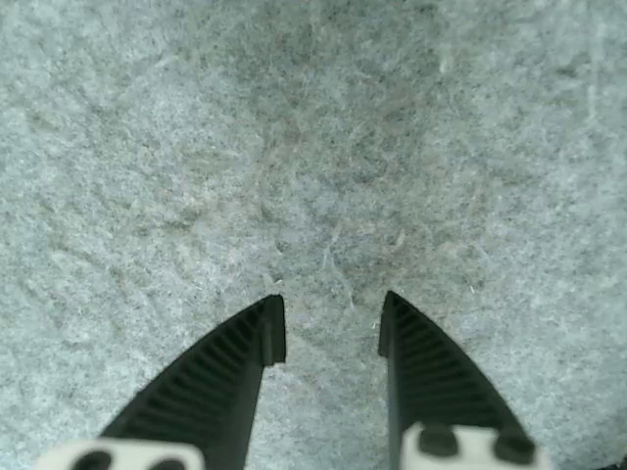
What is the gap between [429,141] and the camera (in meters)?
0.157

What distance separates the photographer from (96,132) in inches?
6.26

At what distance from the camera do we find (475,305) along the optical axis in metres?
0.183

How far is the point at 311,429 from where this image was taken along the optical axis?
243mm

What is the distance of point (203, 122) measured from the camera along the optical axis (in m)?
0.156

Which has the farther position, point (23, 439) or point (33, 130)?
point (23, 439)

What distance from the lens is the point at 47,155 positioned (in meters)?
0.164

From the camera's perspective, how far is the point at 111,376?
0.225m

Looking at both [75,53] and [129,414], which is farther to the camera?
[75,53]

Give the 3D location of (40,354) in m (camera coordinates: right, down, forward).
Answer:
(-0.128, 0.060, 0.218)

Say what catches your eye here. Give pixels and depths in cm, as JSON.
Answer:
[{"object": "grey felt bench", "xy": [323, 147], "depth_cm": 15.9}]

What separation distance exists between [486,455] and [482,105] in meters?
0.112

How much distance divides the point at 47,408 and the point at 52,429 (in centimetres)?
1.9

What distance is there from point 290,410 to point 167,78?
173mm

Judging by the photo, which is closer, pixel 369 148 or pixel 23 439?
pixel 369 148

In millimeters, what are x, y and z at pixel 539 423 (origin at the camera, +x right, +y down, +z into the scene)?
(126, 103, 241)

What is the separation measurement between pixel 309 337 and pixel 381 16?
0.437ft

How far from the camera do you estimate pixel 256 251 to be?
0.180 m
